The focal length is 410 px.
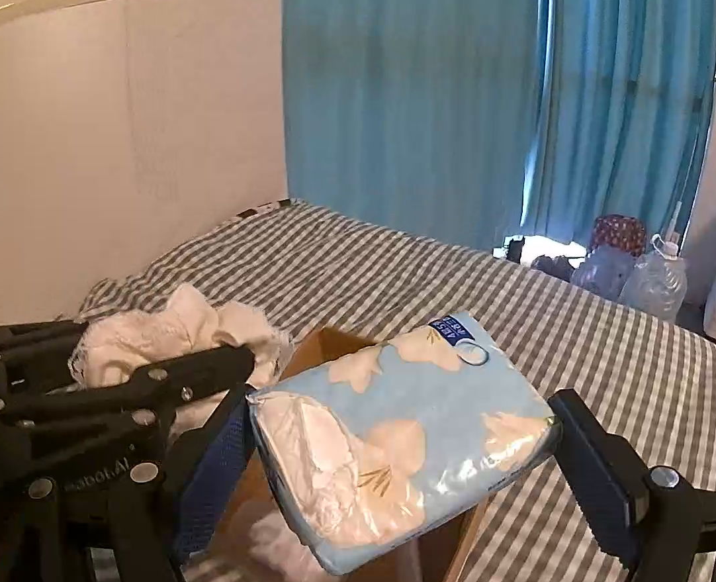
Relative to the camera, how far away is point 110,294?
56.9 cm

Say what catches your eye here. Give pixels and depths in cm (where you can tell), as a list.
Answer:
- box [446, 577]
- tissue pack [400, 437]: 9.7 cm

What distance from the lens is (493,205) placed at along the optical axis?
180.9 cm

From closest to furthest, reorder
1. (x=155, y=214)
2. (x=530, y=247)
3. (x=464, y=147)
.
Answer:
(x=155, y=214) < (x=464, y=147) < (x=530, y=247)

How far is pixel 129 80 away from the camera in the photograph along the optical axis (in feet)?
1.719

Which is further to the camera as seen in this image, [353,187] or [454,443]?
[353,187]

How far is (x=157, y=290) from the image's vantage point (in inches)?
23.34

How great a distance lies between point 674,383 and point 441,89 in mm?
1176

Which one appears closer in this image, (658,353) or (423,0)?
(658,353)

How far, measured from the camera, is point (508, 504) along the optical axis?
1.017 ft

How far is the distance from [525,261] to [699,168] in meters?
1.038

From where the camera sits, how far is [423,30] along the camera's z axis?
3.475 ft

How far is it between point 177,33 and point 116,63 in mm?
122

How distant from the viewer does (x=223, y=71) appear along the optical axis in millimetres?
647

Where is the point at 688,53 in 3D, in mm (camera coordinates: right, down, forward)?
(1515, -1126, 1190)

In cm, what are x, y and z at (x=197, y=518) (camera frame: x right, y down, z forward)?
(-3.5, 4.8, 7.2)

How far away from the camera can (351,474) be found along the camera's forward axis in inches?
3.59

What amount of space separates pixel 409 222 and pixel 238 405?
4.268 ft
